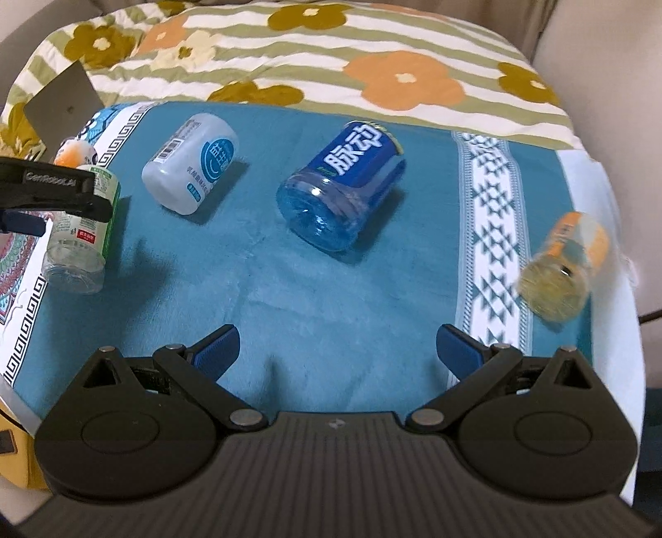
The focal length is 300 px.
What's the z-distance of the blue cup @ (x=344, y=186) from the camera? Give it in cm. approx. 19.0 centimetres
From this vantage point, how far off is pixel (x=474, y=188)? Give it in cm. approx. 26.6 centimetres
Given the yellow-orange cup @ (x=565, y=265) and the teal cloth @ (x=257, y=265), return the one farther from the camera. the teal cloth
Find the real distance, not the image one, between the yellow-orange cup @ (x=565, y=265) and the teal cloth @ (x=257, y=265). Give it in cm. approx. 22.8 centimetres
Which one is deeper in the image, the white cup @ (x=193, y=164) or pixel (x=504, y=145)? pixel (x=504, y=145)
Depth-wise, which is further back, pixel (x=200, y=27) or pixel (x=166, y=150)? pixel (x=200, y=27)
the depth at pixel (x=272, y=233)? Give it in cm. approx. 24.2 centimetres
